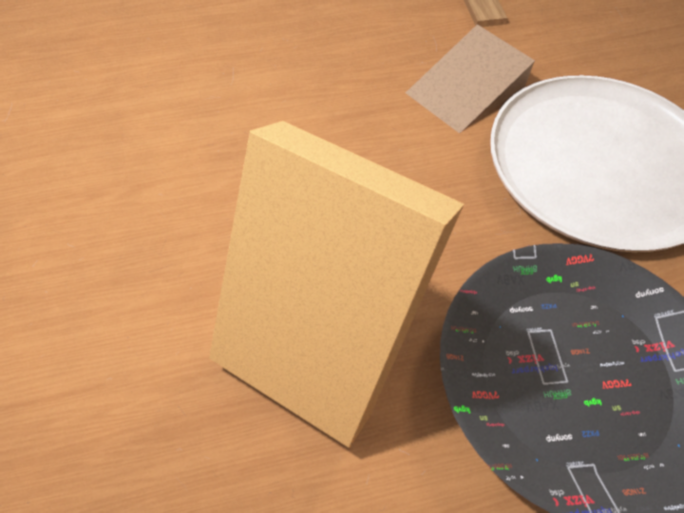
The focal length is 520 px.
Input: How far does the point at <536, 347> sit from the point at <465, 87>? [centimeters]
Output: 26
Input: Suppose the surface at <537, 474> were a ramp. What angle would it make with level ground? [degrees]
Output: 28
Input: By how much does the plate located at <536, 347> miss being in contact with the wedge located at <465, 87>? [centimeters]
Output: 14
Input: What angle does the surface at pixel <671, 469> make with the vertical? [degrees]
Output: 62
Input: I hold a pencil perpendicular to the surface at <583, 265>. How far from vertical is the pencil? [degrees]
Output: 29
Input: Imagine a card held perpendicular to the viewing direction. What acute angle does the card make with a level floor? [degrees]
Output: 31
